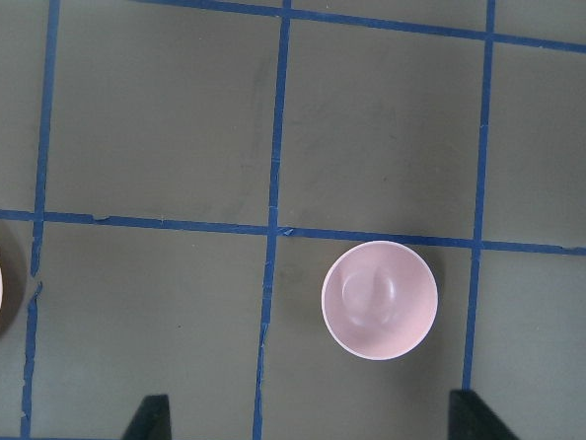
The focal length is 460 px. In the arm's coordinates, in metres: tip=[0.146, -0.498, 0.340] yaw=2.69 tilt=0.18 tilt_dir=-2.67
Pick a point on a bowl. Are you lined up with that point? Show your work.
Bowl: pixel (379, 295)
Spot straight below the gripper: (252, 305)
Error right in the picture ≈ 0.141 m
Error up in the picture ≈ 0.007 m
Picture right, in the arm's axes = (cos(yaw), sin(yaw)) = (cos(2.69), sin(2.69)) = (-0.900, 0.436)
Picture up, in the arm's axes = (-sin(yaw), cos(yaw)) = (-0.436, -0.900)
Move = error right * picture right + error up * picture up = 0.141 * (-0.900, 0.436) + 0.007 * (-0.436, -0.900) = (-0.130, 0.055) m
Target = tip + move = (0.146, -0.498) + (-0.130, 0.055) = (0.016, -0.443) m
Distance to move = sqrt((-0.130)^2 + 0.055^2) = 0.141 m
Lined up (within 0.02 m)? 0.141 >= 0.02, so no
